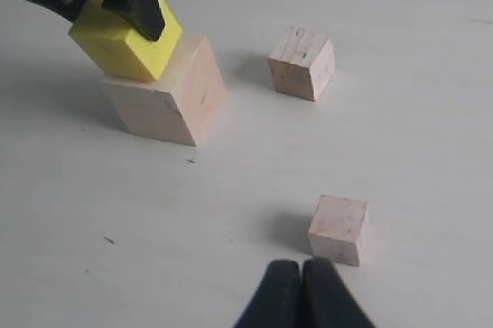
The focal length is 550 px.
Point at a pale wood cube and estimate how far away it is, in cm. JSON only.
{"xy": [301, 62], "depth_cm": 53.7}
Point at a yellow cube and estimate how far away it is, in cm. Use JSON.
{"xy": [105, 35], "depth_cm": 46.1}
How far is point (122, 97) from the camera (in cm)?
53.1
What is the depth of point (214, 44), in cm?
65.4
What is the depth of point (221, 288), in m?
0.457
